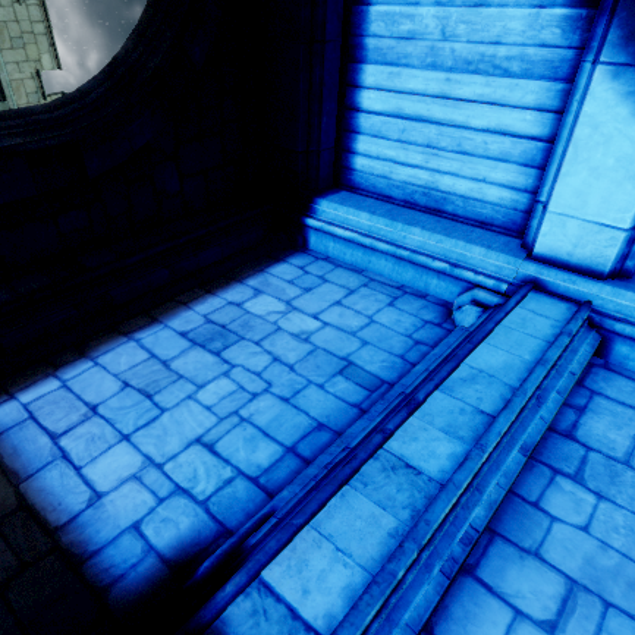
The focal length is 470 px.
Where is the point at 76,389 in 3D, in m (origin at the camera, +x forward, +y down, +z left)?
(3.44, 0.56, 1.85)

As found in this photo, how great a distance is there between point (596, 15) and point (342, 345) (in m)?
2.97

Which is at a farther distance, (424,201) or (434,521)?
(424,201)

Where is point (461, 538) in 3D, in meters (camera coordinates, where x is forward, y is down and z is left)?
(2.39, 1.13, -0.72)

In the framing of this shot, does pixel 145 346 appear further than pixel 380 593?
Yes

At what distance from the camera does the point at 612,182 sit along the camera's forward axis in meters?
3.78

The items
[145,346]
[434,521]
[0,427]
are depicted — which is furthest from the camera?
[145,346]

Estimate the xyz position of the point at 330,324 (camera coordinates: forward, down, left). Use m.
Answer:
(4.33, 0.08, -0.11)

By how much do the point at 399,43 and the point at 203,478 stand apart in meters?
4.46

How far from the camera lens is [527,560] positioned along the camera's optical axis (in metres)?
2.53

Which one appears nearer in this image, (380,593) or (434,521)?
(380,593)

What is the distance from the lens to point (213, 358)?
3834mm

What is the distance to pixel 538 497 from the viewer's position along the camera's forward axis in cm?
290

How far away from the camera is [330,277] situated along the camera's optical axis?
5095 mm

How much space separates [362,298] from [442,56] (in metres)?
2.36

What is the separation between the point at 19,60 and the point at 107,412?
17.4 meters

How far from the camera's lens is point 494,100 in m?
4.53

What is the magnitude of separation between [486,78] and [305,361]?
3.05 metres

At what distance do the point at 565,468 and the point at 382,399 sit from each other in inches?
48.4

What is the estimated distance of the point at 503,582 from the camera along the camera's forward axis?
7.94 ft

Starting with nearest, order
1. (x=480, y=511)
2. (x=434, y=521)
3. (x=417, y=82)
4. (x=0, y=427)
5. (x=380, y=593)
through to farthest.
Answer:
(x=380, y=593)
(x=434, y=521)
(x=480, y=511)
(x=0, y=427)
(x=417, y=82)

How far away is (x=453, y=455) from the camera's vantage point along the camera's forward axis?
2645mm

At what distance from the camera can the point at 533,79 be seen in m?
4.29
